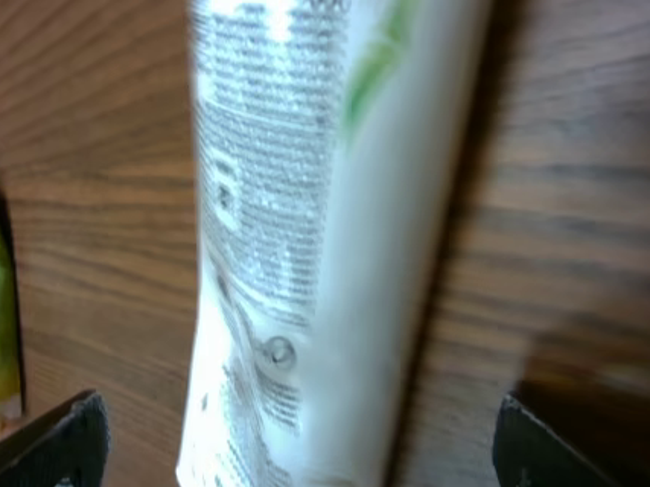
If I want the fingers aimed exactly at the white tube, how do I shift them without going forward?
right 6 millimetres, up 66 millimetres
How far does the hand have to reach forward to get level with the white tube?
around 11 millimetres
